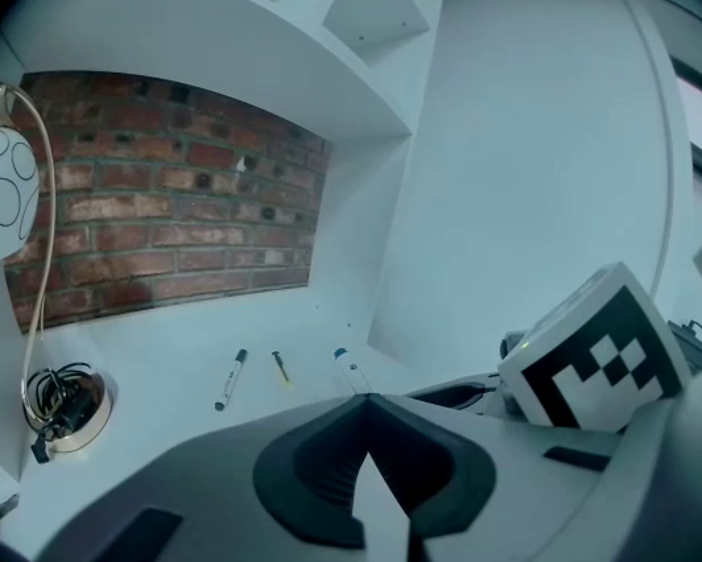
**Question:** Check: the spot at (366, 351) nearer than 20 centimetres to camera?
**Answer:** nope

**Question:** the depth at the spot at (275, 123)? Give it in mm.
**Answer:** 431 millimetres

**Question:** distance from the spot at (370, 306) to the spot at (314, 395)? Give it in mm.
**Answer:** 243 millimetres

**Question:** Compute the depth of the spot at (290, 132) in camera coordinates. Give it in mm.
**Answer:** 472 millimetres

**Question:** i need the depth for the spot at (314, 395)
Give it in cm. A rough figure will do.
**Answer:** 31 centimetres

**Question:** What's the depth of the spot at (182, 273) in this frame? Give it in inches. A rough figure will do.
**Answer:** 15 inches

